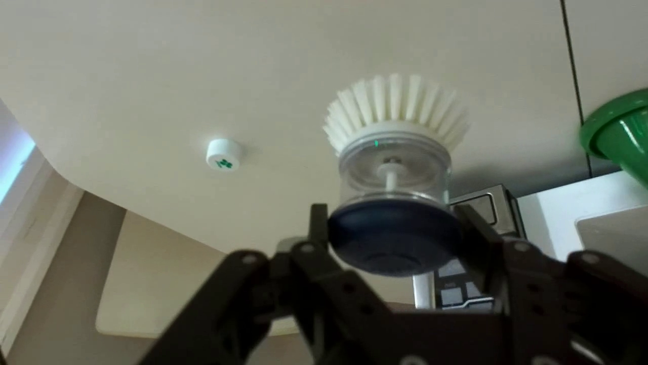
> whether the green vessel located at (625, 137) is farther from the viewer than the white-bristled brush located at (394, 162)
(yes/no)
Yes
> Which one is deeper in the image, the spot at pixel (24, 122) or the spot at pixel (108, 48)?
spot at pixel (24, 122)
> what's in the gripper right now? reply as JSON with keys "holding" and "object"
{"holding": true, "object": "round brush with a clear body and dark cap"}
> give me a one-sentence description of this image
A black gripper holds a round brush with white bristles, a clear body and a dark cap over a pale surface, with a small white cylindrical object, a green item and some grey and black equipment nearby.
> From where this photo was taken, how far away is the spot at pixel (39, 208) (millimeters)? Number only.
849
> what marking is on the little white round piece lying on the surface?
It has a small green marking on its face.
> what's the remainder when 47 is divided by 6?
The remainder is 5.
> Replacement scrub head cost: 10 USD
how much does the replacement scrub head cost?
10 USD
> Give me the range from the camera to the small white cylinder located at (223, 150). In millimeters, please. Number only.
318
